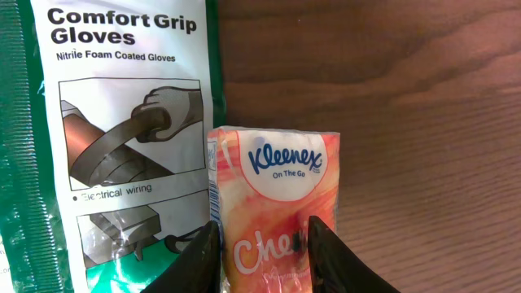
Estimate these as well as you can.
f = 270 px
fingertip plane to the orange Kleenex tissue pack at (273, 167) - 0.006 metres
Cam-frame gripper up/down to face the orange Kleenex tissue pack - up
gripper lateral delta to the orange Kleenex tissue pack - 0.006 metres to the right
